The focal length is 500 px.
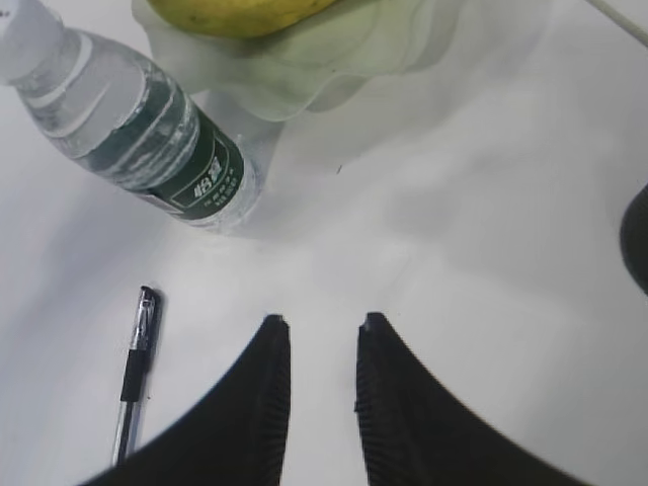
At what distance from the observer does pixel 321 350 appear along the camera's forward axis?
28.4 centimetres

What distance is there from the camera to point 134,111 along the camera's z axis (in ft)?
0.69

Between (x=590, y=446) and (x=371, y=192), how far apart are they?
17.3cm

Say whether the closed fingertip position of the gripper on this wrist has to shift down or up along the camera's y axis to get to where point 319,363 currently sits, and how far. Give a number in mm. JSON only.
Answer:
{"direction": "down", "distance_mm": 54}

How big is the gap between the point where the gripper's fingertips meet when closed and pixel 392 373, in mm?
35

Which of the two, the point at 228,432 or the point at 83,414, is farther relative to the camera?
the point at 83,414

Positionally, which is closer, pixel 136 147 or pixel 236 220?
pixel 136 147

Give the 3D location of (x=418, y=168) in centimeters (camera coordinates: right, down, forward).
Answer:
(5.6, -3.4, 30.4)

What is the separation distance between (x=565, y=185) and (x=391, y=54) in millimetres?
132

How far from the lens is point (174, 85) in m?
0.23

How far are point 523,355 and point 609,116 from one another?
143 millimetres

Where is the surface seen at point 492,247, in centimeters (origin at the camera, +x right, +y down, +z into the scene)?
(9.3, 1.3, 27.8)

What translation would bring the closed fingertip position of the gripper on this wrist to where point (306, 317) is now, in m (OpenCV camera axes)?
(-0.011, 0.030, 0.171)

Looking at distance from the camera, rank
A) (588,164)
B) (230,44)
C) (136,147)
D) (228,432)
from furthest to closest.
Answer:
(230,44) > (588,164) > (136,147) > (228,432)

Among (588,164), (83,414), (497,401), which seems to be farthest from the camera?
(83,414)

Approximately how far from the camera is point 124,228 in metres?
0.34

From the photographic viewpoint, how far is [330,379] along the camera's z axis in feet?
0.91

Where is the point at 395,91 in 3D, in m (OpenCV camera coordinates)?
(0.045, -0.086, 0.324)

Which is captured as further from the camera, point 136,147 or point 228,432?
point 136,147

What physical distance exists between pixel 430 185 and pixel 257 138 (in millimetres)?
122

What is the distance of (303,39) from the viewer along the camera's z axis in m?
0.35

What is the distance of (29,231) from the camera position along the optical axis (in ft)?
1.19

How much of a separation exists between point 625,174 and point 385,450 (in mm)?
251

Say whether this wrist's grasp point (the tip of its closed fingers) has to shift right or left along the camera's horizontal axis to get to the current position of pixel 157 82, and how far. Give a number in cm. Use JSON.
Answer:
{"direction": "left", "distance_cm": 7.3}

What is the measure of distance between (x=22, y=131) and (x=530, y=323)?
0.39 metres

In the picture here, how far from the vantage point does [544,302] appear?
263 mm

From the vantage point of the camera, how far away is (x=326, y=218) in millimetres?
308
